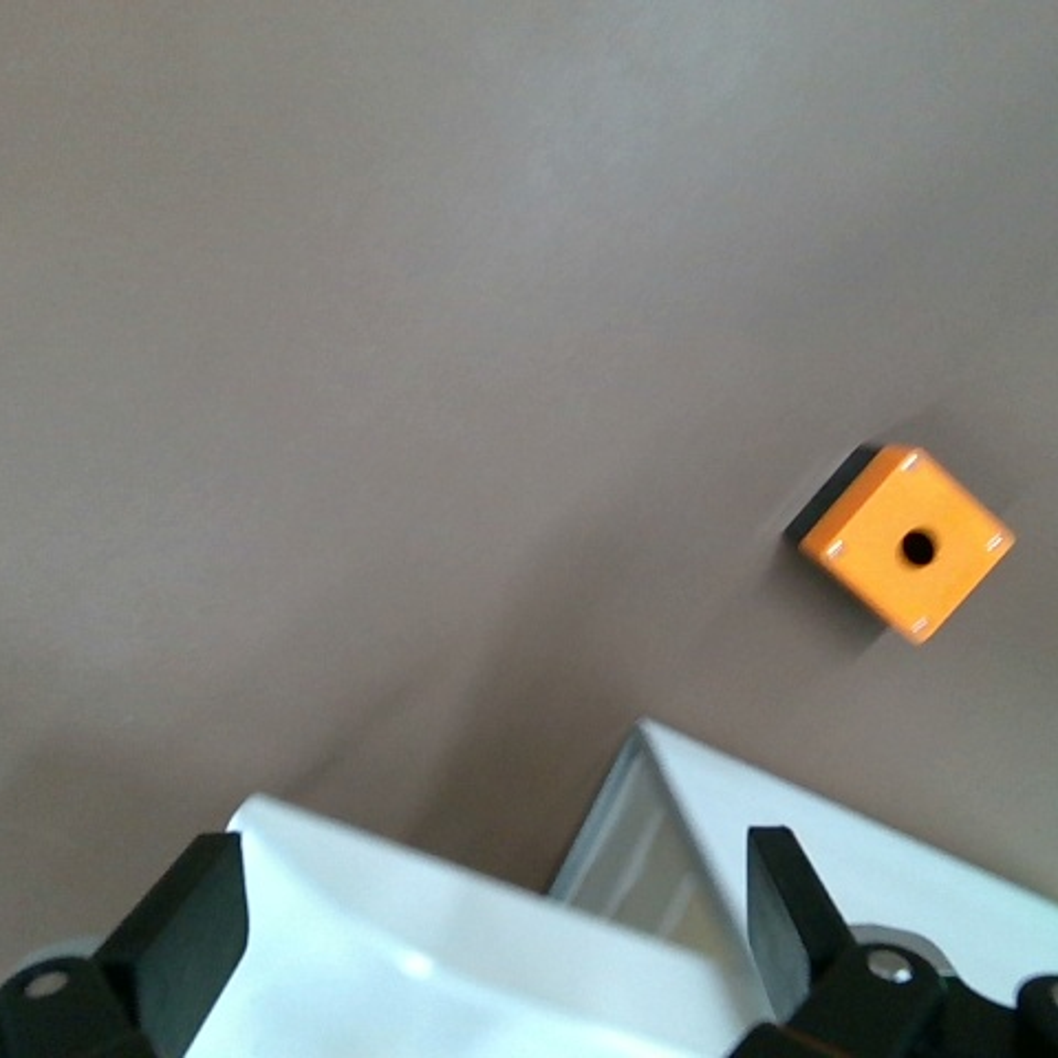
will need to grip the orange box, how wide is it
Round it. Spell it out.
Answer:
four inches
